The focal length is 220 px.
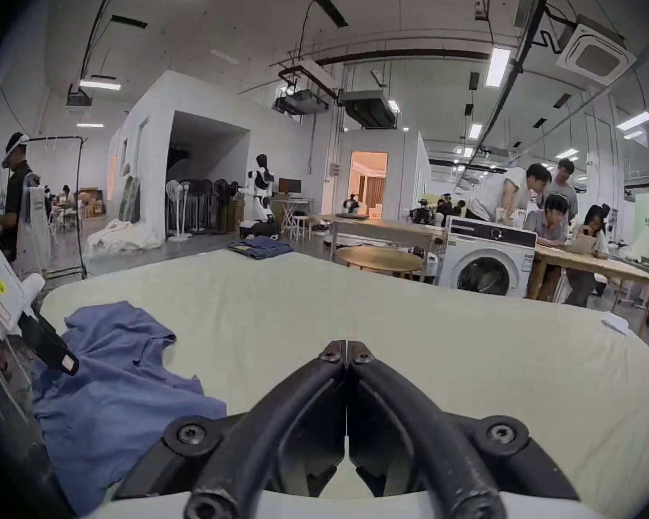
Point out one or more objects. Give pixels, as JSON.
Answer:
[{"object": "shirt", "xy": [123, 383]}]

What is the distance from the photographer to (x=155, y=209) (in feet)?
9.997

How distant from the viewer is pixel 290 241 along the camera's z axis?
421.3 centimetres

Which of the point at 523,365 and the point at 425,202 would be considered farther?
the point at 425,202

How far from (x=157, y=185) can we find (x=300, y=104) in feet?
13.138

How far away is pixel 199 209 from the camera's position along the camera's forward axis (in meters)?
4.327

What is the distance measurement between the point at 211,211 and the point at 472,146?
876.5 cm

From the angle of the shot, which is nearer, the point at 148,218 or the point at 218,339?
the point at 218,339

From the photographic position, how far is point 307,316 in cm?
55.2

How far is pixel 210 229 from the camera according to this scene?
4535mm

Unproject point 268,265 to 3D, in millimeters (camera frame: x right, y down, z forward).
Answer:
(-232, 24, 912)

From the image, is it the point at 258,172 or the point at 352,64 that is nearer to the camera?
the point at 258,172

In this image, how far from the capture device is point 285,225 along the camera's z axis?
4721mm

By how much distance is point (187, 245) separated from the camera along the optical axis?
3276mm

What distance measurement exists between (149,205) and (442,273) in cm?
412.4

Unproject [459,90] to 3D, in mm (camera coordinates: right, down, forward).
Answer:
(4269, -5462, 4904)

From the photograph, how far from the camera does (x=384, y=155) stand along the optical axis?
5.833 m

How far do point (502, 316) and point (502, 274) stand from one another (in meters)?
0.740
